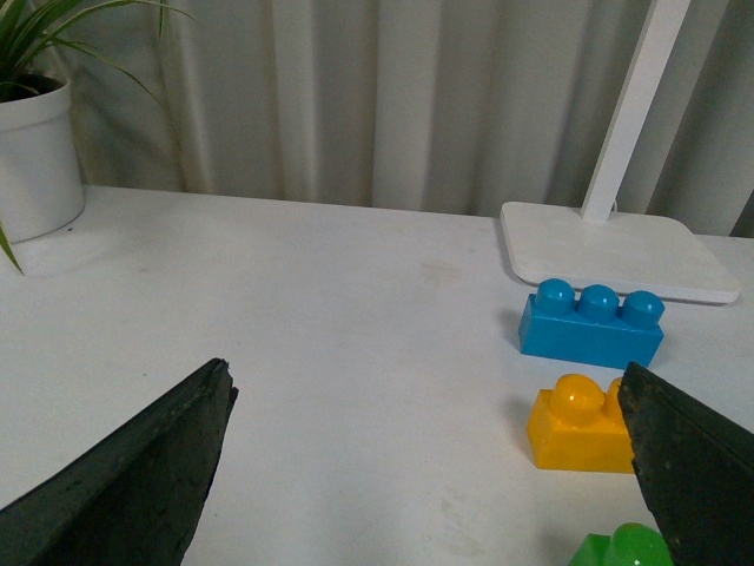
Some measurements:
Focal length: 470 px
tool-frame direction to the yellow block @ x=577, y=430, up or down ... down
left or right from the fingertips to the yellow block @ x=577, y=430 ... right
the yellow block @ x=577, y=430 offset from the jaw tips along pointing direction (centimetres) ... 10.6
